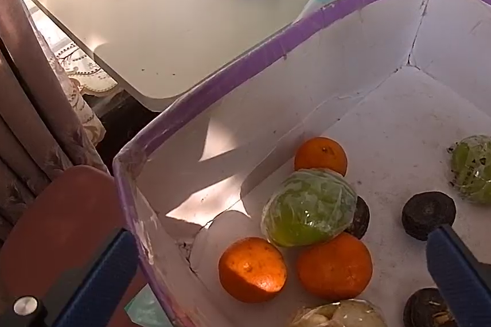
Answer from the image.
1. From where the camera sits, is the green plastic-wrapped fruit near (311, 209) farther or closer than the purple-rimmed box near (423, 61)?
[A] farther
[B] closer
B
2. From the camera's view, does the purple-rimmed box near (423, 61) sit to the right or to the left of the green plastic-wrapped fruit near (311, 209)?
[A] right
[B] left
A
3. The dark fruit near (426, 211) is the goal; which way does the purple-rimmed box near (423, 61) move relative to the camera: farther or closer?
[A] closer
[B] farther
A
4. If the robot picked up the purple-rimmed box near (423, 61), which way would it have to carry it in the image to reach the dark fruit near (426, 211), down or up?
[A] up
[B] down
B
5. Does the dark fruit near (426, 211) appear to the left or to the right of the green plastic-wrapped fruit near (311, 209) in the frame?
[A] right
[B] left
A
6. With fingers that open to 2.2cm, is the green plastic-wrapped fruit near (311, 209) narrow enough for the gripper to close around it?
[A] Yes
[B] No
B
7. With the green plastic-wrapped fruit near (311, 209) as the fixed target, is the purple-rimmed box near (423, 61) moved down or up in the image?
[A] down
[B] up
A
